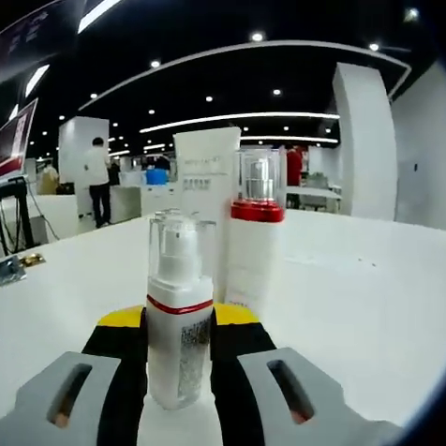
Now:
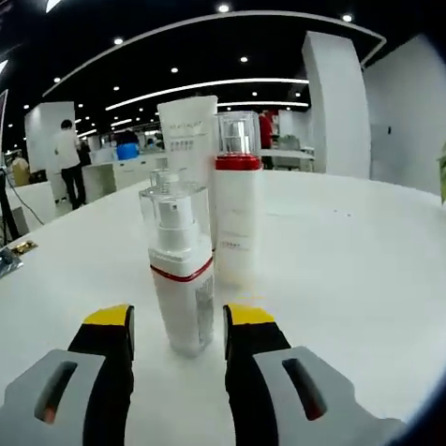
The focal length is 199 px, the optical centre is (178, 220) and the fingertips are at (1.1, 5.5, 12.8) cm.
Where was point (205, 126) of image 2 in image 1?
[225, 163]
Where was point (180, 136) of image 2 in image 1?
[195, 173]
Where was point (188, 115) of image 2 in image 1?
[207, 150]
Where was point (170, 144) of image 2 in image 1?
[183, 181]
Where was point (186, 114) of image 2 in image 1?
[205, 149]
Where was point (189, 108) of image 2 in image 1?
[208, 142]
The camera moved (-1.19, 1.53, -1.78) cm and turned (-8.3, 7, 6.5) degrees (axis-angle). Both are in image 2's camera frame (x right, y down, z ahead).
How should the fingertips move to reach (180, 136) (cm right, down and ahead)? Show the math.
In image 1: (195, 173)
Lens distortion: small
Corrected for the turn = (195, 173) rotated by (8.3, -7, -6.5) degrees = (164, 141)
Shift in x = 164 − 180 = -16 px
Pixels from centre = 164 − 178 = -14 px
Depth = (focal length × move right − pixels from centre × move ahead) / shift = (199 × (-1.19) − (-14) × (-1.78)) / (-16) = (-236.81 − 24.92) / (-16) = -261.73 / (-16) = 16.4 cm
Right of the camera ≈ 0.2 cm
Down from the camera ≈ -7.4 cm
From the fingertips = (right, down, depth) − fingertips = (0.2, -7.4, 16.4) − (1.1, 5.5, 12.8) = (-0.9, -12.9, 3.6) cm
If I closed now, would that point be between the fingertips? no
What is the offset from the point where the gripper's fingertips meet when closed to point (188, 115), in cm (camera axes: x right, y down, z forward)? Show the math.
In image 1: (207, 150)
Lens distortion: noticeable, but triangulation still works here
Corrected for the turn = (207, 150) rotated by (8.3, -7, -6.5) degrees = (173, 115)
Shift in x = 173 − 188 = -15 px
Pixels from centre = 173 − 178 = -5 px
Depth = (focal length × move right − pixels from centre × move ahead) / shift = (199 × (-1.19) − (-5) × (-1.78)) / (-15) = (-236.81 − 8.9) / (-15) = -245.71 / (-15) = 16.4 cm
Right of the camera ≈ 1.0 cm
Down from the camera ≈ -9.6 cm
From the fingertips = (right, down, depth) − fingertips = (1.0, -9.6, 16.4) − (1.1, 5.5, 12.8) = (-0.1, -15.1, 3.6) cm
If I closed now, would that point be between the fingertips? no
